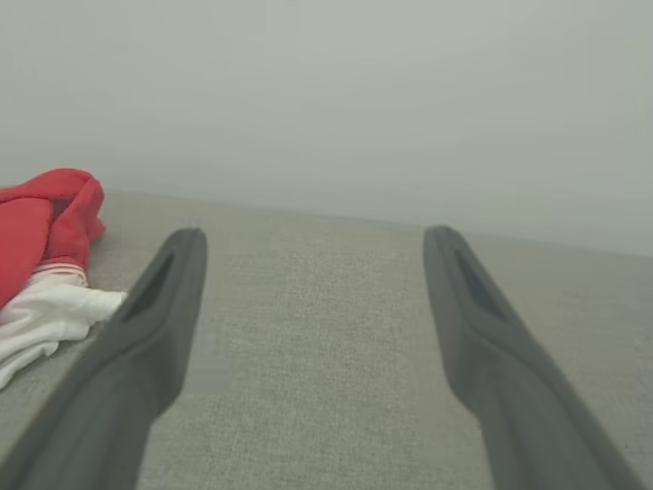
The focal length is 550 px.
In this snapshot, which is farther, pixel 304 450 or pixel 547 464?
pixel 304 450

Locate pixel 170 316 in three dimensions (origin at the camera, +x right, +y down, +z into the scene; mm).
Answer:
(-24, 11, 84)

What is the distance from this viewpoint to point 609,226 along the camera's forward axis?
0.642 metres

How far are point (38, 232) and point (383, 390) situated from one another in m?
0.228

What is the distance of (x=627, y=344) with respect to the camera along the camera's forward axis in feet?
1.154

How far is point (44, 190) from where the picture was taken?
14.61 inches

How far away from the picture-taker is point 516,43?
55.4cm

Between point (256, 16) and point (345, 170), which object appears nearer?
point (256, 16)

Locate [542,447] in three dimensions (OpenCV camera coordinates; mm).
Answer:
(25, 23, 64)

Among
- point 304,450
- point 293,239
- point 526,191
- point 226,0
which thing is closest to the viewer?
point 304,450

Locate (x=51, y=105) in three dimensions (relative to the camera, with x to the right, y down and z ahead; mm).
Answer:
(-324, -164, 638)

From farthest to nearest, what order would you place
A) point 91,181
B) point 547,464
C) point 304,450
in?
point 91,181 > point 304,450 > point 547,464

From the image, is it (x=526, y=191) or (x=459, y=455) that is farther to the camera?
(x=526, y=191)

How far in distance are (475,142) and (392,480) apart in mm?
440

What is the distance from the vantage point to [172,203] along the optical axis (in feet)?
1.581

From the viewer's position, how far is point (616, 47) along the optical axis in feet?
1.793

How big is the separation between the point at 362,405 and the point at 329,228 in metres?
0.198

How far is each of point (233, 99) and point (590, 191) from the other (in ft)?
1.379

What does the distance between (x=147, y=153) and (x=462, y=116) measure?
0.368m

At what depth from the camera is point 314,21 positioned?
0.563 metres

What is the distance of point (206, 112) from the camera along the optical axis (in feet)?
2.042

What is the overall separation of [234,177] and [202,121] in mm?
74

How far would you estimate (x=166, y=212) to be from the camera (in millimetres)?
462
